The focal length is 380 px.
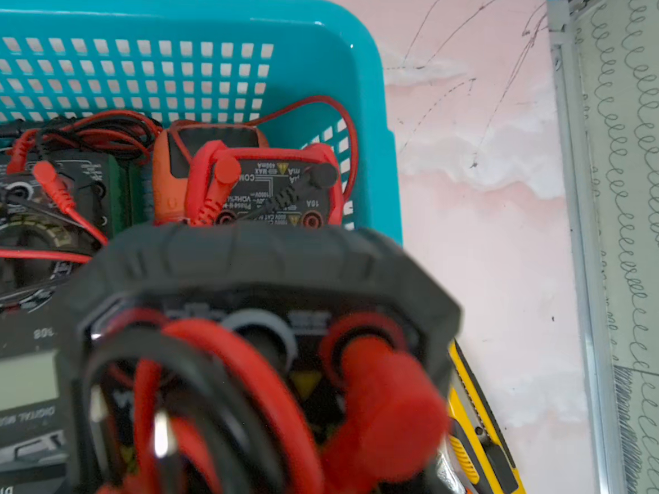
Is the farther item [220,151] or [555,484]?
[555,484]

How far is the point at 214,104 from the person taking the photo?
22.7 cm

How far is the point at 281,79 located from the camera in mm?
219

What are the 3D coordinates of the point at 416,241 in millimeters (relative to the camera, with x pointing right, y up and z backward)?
(63, 4, -319)

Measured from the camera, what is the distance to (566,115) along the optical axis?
40.2cm

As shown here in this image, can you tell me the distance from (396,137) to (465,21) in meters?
0.115

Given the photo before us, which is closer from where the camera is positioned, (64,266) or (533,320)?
(64,266)

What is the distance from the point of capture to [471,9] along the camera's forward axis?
0.353m

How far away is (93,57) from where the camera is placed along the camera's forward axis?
17.4 centimetres

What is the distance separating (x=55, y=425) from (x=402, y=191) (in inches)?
10.67

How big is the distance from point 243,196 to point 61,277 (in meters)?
0.084

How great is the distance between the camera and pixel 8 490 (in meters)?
0.145

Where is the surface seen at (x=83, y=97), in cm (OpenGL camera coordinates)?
(-14.4, 8.3, -19.6)

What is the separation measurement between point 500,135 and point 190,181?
0.280m

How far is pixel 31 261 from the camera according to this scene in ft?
0.447

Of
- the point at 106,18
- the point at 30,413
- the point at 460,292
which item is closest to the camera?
the point at 30,413

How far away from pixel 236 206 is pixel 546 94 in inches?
12.45

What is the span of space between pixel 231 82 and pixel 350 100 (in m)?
0.070

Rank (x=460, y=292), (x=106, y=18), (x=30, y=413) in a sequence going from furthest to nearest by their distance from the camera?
(x=460, y=292), (x=106, y=18), (x=30, y=413)

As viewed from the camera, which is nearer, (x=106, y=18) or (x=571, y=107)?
(x=106, y=18)

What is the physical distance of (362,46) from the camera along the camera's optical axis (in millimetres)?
197

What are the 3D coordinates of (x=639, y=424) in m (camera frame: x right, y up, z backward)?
(0.270, -0.150, -0.412)

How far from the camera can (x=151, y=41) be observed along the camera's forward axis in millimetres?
175
